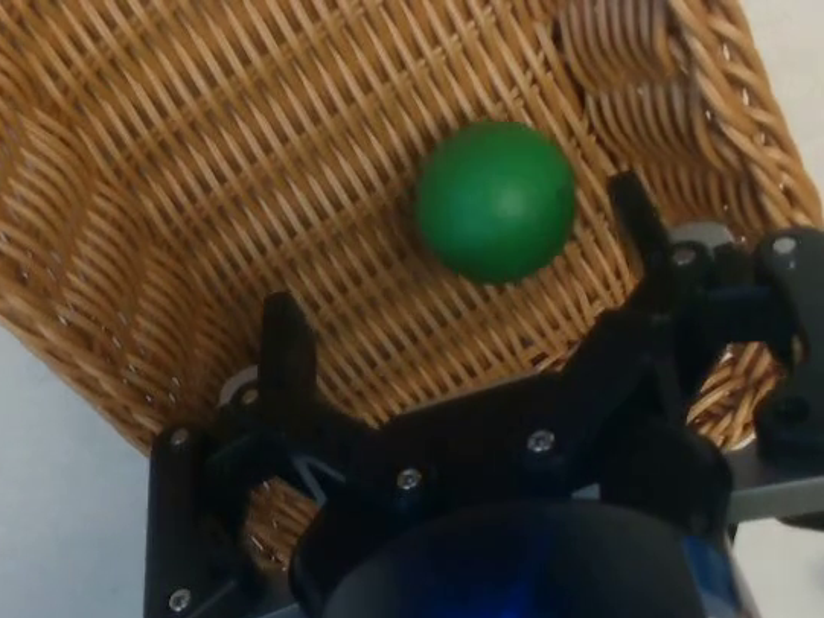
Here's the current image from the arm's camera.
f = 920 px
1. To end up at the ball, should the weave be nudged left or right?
right
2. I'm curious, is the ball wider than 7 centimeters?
no
